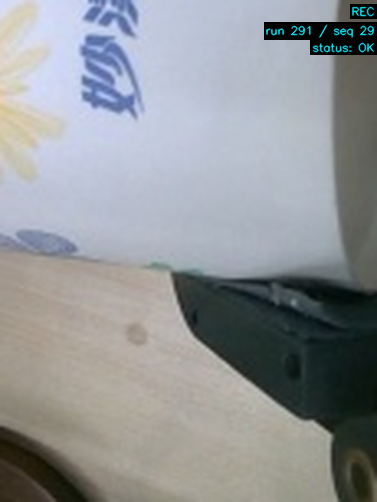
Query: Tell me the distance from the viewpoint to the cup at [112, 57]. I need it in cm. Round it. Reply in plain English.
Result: The cup at [112, 57] sits about 6 centimeters away.
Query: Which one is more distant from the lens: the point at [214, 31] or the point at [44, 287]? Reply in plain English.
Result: The point at [44, 287] is farther.
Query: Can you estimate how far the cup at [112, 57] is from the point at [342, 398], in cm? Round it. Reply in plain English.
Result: It comes to 4 centimeters.
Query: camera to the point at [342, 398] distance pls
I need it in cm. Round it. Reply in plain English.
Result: 7 centimeters or so.
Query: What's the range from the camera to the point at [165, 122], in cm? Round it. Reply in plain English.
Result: I'd estimate 6 centimeters.
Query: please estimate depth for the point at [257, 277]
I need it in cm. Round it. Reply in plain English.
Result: Around 8 centimeters.
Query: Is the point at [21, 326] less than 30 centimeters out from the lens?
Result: yes
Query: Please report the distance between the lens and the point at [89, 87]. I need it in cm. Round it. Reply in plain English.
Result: Close to 6 centimeters.
